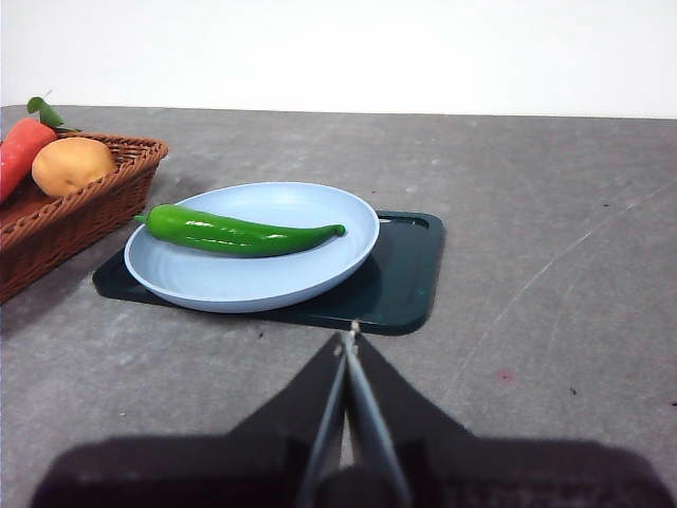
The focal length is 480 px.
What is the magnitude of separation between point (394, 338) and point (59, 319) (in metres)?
0.246

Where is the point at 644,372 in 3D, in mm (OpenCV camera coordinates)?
(174, 70, 280)

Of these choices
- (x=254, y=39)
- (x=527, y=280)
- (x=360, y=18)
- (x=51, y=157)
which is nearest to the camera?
(x=527, y=280)

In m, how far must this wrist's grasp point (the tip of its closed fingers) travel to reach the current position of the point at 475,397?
0.166

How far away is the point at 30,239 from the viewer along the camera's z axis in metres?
0.358

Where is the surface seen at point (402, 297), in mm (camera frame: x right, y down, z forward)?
(40, 33, 346)

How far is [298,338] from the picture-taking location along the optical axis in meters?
0.323

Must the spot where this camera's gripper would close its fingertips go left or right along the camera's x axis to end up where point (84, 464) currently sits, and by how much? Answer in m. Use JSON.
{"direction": "left", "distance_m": 0.029}

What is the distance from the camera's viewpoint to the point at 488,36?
0.666 meters

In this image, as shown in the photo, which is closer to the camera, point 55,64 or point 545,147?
point 545,147

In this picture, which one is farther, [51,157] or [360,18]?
[360,18]

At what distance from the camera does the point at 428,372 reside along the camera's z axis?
0.953ft

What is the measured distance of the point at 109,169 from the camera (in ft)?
1.511

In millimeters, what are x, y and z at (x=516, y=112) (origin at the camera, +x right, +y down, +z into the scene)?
(251, -207, 710)

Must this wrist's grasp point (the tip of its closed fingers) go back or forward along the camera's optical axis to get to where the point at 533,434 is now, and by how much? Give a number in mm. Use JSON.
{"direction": "forward", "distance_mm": 116}

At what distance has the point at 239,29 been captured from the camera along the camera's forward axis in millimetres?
744

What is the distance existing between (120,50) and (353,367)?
880 millimetres

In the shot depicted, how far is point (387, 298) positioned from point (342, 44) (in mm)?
512

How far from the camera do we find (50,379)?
0.301 meters

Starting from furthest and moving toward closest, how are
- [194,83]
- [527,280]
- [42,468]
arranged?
[194,83], [527,280], [42,468]

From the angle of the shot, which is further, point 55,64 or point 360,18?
point 55,64

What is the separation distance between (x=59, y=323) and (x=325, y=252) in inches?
8.01

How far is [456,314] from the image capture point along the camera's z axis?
33.4cm

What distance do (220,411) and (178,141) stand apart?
51.1cm

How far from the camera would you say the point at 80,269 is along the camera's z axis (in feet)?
1.343

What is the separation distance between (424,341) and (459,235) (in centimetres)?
14.2

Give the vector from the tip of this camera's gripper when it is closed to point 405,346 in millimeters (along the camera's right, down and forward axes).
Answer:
(38, 35, 176)
